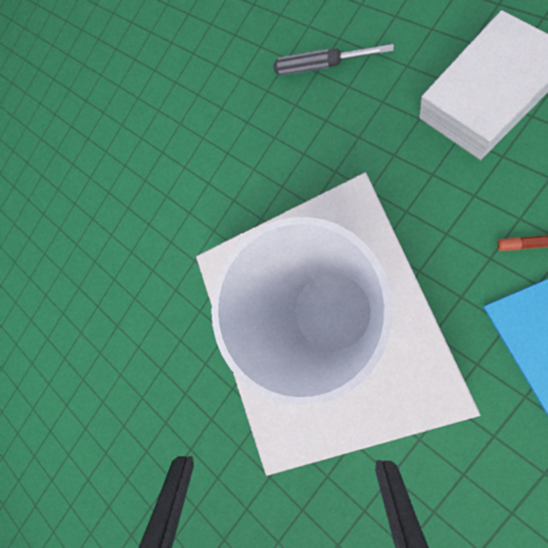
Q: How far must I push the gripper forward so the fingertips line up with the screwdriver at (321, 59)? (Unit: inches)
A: 9.3
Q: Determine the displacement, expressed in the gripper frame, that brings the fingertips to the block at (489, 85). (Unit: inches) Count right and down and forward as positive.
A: 5.0, -5.1, 6.5
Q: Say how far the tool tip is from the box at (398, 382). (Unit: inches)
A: 4.4
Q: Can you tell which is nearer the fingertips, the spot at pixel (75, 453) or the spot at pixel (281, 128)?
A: spot at pixel (281, 128)
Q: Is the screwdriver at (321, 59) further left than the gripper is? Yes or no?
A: No.
